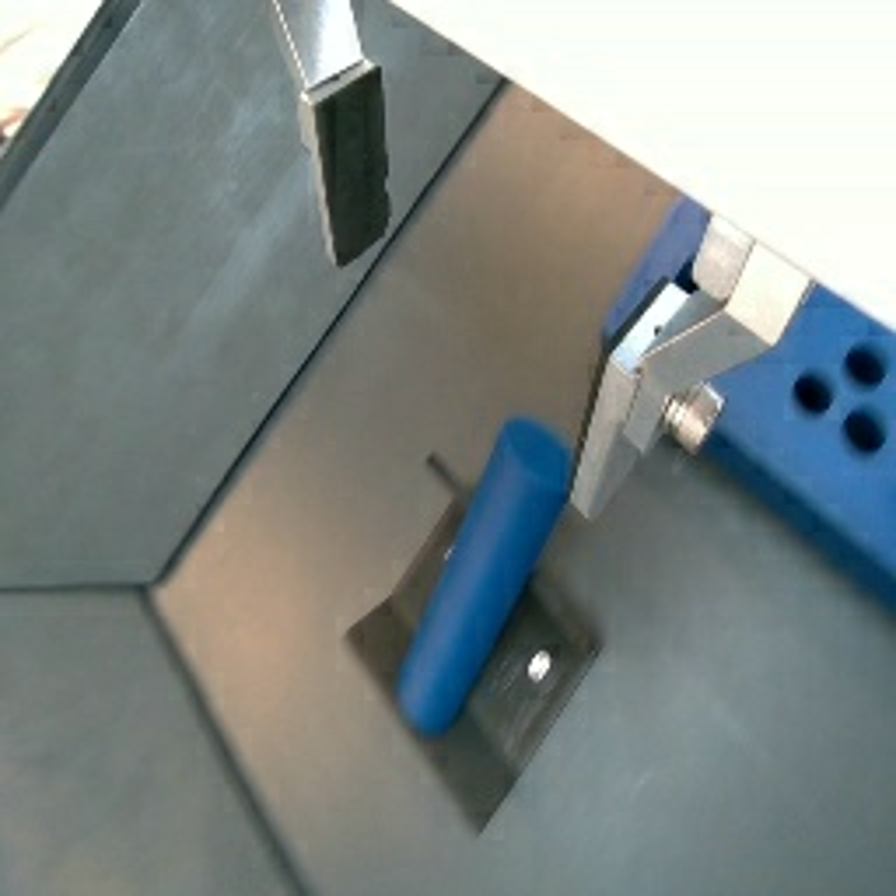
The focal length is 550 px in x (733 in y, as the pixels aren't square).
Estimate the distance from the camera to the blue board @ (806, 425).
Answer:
It's roughly 28.0 centimeters from the lens.
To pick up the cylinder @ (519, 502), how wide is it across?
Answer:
Close to 4.0 centimeters.
